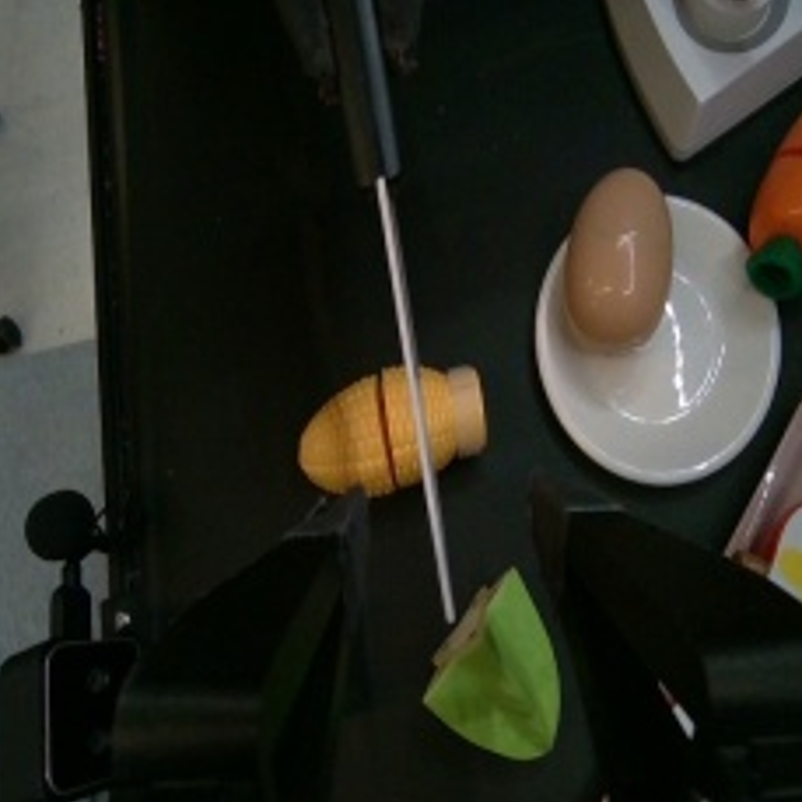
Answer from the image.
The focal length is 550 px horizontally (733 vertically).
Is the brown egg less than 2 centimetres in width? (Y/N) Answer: N
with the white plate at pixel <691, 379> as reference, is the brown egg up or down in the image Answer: up
